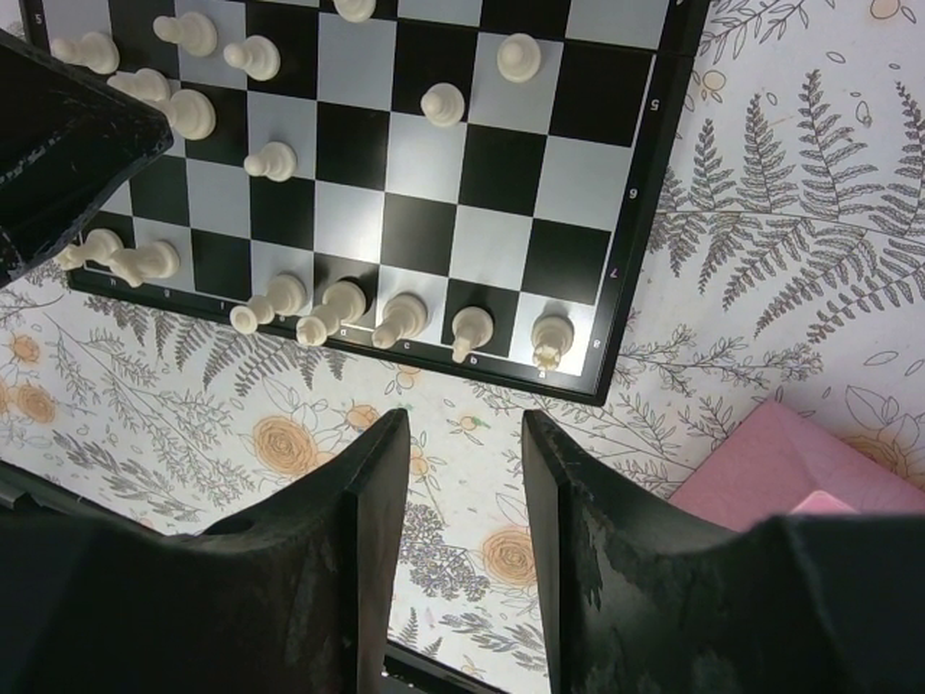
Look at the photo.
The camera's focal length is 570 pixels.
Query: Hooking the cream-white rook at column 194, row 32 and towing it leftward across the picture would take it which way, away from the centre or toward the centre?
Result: away from the centre
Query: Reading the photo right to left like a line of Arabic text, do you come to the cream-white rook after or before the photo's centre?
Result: after
